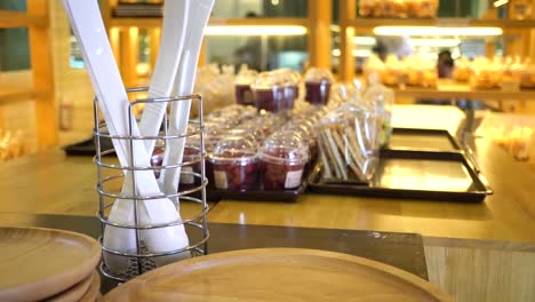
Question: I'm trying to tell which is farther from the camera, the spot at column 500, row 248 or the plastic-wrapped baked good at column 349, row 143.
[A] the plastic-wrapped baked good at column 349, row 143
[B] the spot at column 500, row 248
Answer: A

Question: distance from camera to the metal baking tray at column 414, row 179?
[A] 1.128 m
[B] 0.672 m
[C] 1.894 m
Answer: C

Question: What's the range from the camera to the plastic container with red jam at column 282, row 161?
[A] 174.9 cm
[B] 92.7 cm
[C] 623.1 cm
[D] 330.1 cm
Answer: A

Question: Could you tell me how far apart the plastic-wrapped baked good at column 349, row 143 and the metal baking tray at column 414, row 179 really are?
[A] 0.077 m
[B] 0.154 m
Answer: B

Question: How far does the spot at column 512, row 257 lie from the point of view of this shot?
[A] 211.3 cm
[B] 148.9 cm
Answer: B

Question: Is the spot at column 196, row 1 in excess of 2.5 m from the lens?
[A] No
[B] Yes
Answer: A

